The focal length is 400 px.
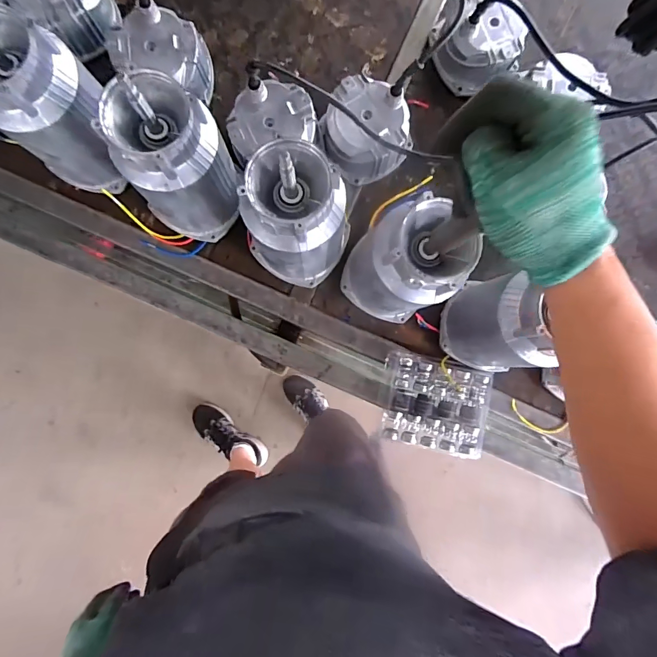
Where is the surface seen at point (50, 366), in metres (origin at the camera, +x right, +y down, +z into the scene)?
(-1.066, 0.146, 1.530)

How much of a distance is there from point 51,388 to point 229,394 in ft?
2.412

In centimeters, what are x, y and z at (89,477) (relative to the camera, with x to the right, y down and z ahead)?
(-89.9, 56.0, 150.1)

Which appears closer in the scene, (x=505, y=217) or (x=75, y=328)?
(x=505, y=217)

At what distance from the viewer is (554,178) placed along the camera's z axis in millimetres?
229

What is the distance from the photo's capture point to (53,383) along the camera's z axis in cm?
153.5

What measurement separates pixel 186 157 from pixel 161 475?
1.289 m

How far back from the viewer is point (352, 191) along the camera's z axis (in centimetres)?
62.3

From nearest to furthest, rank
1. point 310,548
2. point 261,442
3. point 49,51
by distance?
point 310,548, point 49,51, point 261,442

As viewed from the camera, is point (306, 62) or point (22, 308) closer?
point (306, 62)

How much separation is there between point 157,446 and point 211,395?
279mm

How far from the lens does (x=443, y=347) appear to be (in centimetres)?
61.6

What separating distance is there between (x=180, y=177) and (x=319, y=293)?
10.17 inches

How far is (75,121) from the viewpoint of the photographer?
0.468m

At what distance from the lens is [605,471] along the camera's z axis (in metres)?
0.292

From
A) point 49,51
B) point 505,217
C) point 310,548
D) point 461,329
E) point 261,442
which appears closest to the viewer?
point 505,217

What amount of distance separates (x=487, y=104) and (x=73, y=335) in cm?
167.0

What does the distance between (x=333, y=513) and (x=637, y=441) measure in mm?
280

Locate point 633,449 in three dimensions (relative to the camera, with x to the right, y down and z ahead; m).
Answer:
(0.209, 0.083, 0.274)

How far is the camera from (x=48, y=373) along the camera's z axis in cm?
154.8

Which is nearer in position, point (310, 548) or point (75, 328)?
point (310, 548)

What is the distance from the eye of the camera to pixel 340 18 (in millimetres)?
637

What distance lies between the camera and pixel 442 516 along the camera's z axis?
2.411 feet
